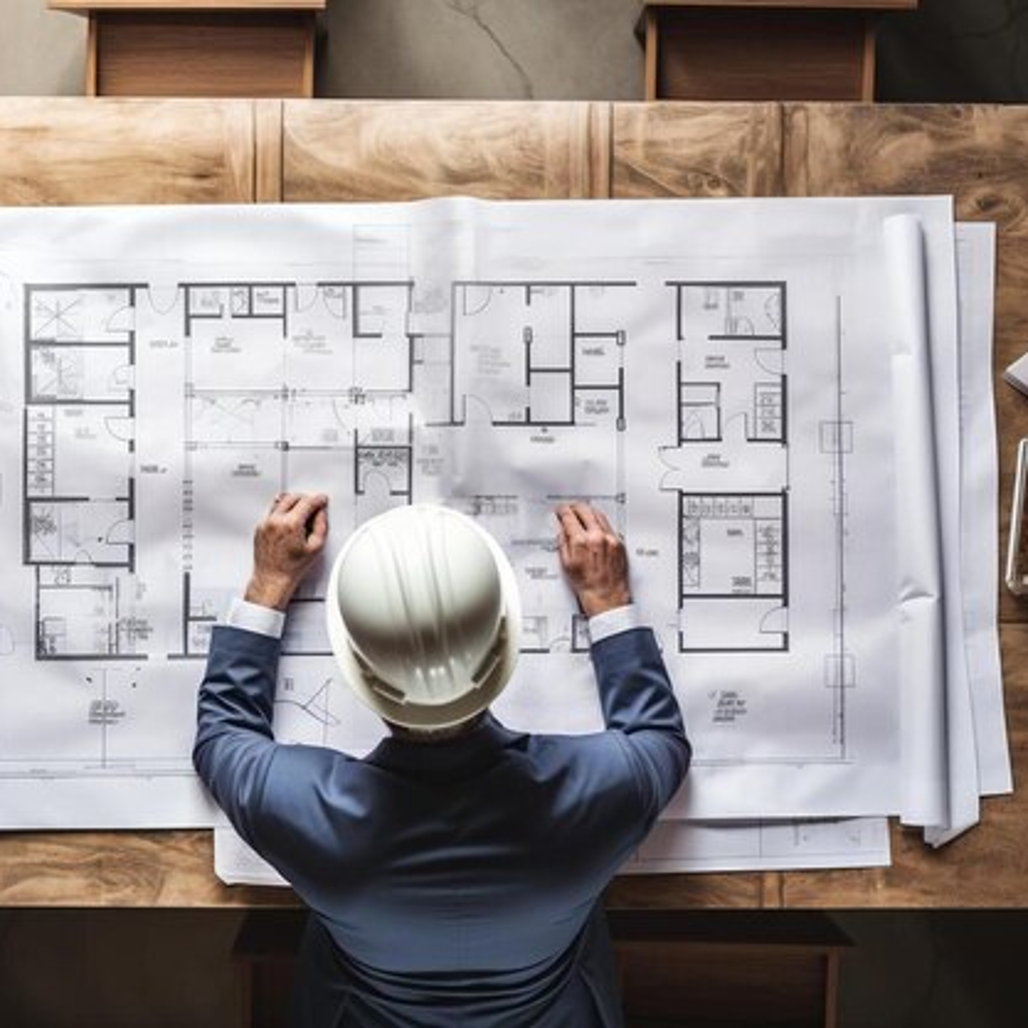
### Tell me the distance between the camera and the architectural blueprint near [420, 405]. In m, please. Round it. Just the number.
1.8

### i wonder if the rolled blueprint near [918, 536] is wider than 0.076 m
No

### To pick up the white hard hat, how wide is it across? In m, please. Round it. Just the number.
0.2

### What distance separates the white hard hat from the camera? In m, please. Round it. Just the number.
1.4

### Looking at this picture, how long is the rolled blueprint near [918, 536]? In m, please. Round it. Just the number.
0.9

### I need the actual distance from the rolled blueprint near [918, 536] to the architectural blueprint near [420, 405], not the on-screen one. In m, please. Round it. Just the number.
0.7

